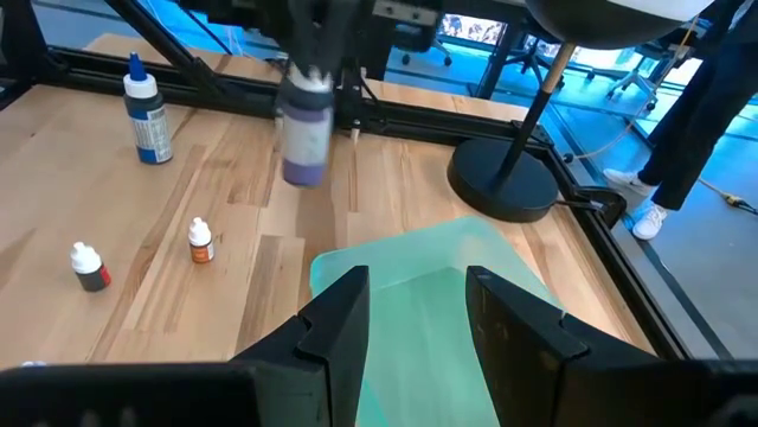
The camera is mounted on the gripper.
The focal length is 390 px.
Q1. Can you tell me whether the white cap located at x=310, y=80 or the larger blue bottle located at x=141, y=113 is closer to the camera?
A1. The white cap.

Q2. Whats the length of the larger blue bottle located at x=141, y=113
Round it.
A2. 11 cm.

